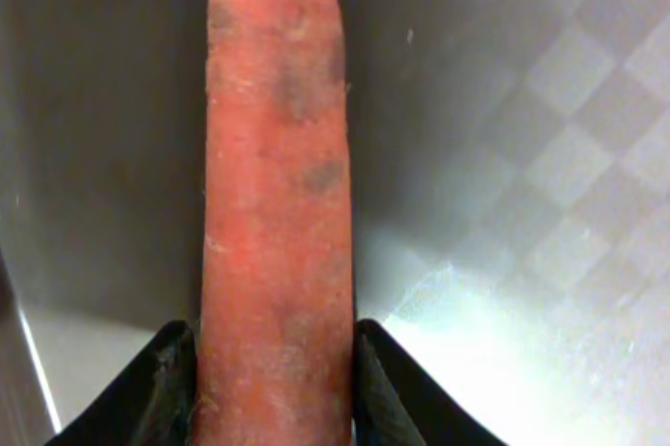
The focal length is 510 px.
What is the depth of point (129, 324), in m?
0.102
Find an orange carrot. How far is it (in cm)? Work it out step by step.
Location: (275, 337)
Opposite edges: (208, 165), (347, 168)
Size in the image = √((347 − 208)² + (168 − 165)²) = 139 px
Real size ≈ 2.2 cm
Depth = focal length × real size ÷ size in the image = 510 × 2.2 ÷ 139 = 8.1 cm
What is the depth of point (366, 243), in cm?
9.7
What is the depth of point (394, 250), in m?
0.098
